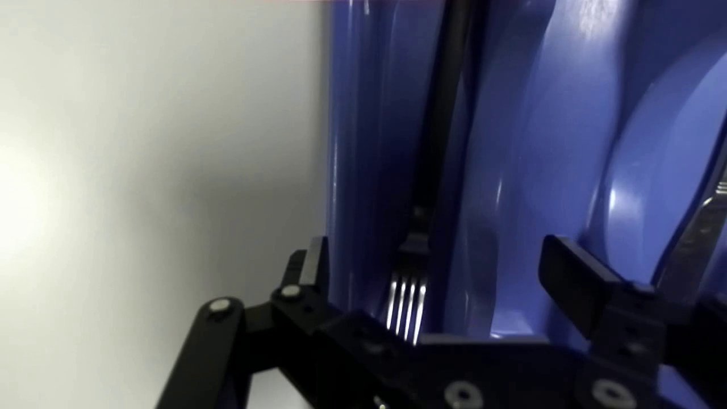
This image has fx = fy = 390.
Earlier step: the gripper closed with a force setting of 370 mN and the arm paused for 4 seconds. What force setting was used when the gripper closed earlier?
The force setting was 370 mN.

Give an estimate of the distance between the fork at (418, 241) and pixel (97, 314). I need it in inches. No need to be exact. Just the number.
9

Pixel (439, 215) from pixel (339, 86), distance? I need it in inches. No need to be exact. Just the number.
3

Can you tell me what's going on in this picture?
A black gripper is held over a shiny blue tray with shaped compartments, with a dark-handled fork lying in one of them, on a pale surface.

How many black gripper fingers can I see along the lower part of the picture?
There are two black gripper fingers.

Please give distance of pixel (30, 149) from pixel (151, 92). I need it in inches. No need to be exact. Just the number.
3

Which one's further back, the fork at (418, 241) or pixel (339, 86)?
fork at (418, 241)

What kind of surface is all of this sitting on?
A plain white or pale grey surface.

